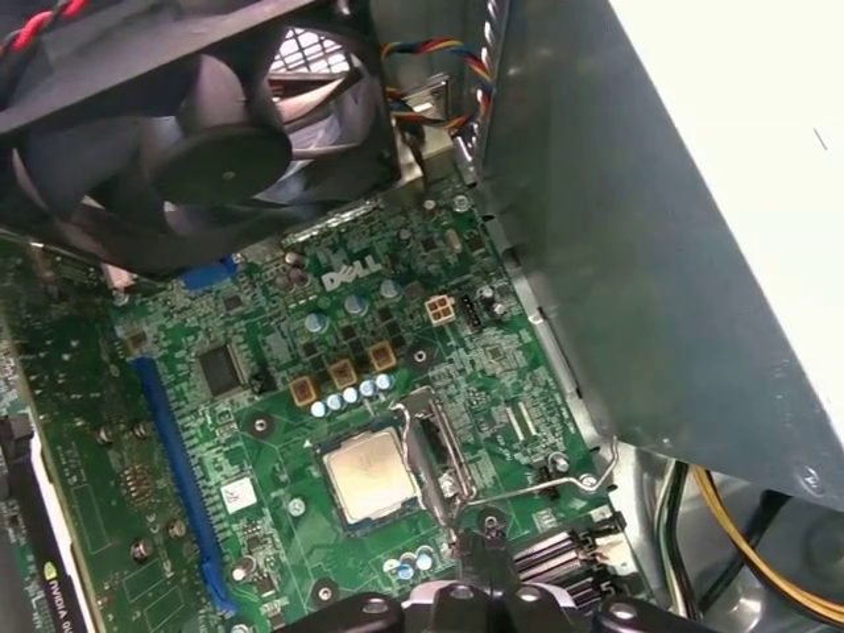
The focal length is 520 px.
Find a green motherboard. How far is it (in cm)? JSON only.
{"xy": [288, 363], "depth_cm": 22.6}
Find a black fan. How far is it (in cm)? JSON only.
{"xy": [165, 144], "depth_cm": 11.9}
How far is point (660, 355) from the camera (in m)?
0.14
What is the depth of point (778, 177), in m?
0.09
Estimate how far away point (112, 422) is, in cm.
18.6
